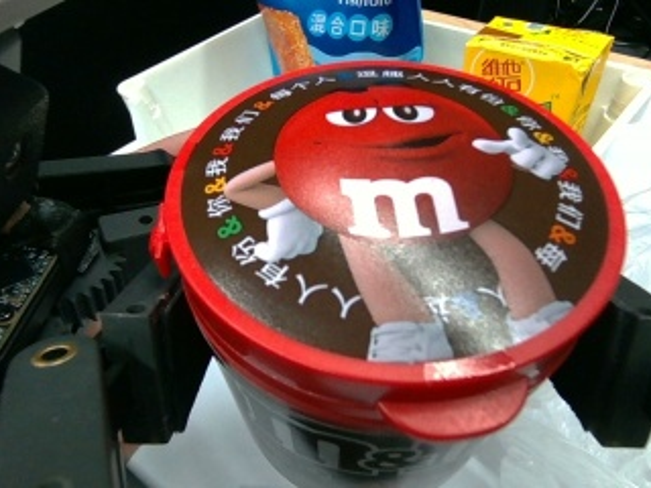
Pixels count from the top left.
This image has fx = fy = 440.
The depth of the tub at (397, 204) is 67 mm.
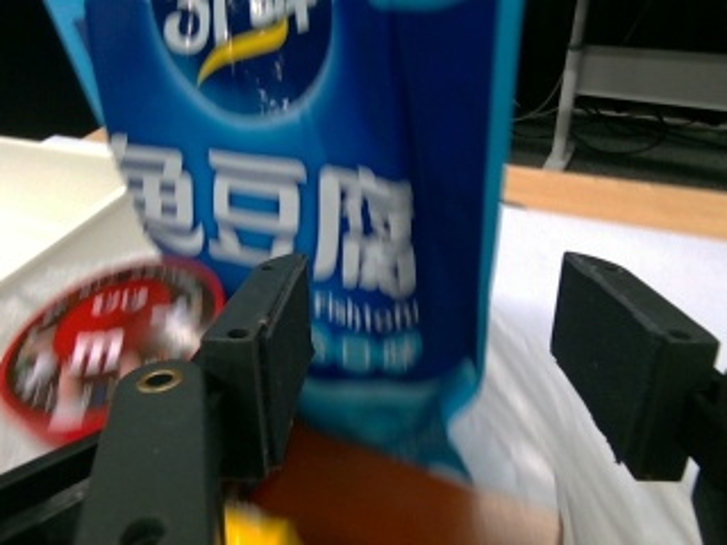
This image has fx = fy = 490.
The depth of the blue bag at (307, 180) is 146 mm.
